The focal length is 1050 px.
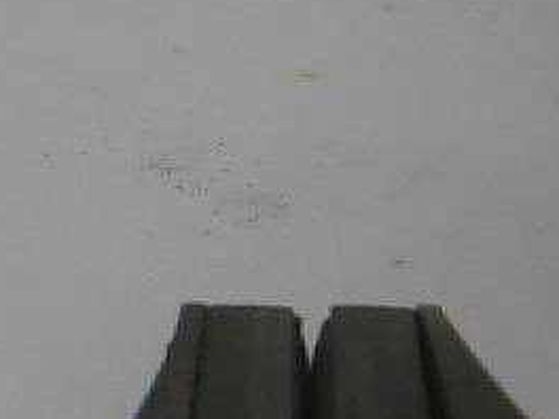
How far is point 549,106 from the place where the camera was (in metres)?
2.151

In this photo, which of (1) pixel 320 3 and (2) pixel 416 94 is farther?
(1) pixel 320 3

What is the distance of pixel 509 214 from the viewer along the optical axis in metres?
1.809

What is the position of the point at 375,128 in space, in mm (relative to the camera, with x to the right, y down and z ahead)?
(196, -164, 2107)

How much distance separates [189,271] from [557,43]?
3.890ft

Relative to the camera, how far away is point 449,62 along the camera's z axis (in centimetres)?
237.0

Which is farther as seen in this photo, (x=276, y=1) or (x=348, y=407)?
(x=276, y=1)

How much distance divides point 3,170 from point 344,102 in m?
0.708

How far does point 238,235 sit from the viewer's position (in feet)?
5.892

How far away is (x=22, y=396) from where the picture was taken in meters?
1.488

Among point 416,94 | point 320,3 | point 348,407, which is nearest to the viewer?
point 348,407

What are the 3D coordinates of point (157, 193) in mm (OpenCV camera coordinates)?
(-222, -29, 1931)

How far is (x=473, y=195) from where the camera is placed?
1.869m

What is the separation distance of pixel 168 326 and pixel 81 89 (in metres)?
1.020

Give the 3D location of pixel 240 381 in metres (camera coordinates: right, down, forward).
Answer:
(-0.005, 0.021, 0.132)

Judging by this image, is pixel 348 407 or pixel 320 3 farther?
pixel 320 3

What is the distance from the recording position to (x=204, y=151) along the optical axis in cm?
206.4

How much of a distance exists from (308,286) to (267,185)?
1.060 ft

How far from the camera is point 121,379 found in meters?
1.506

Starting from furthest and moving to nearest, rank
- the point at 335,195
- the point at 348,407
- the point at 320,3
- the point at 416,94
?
the point at 320,3 > the point at 416,94 > the point at 335,195 > the point at 348,407

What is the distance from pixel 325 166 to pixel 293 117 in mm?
223

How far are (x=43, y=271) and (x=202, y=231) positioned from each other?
0.270 metres

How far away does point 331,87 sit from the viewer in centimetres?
228.0
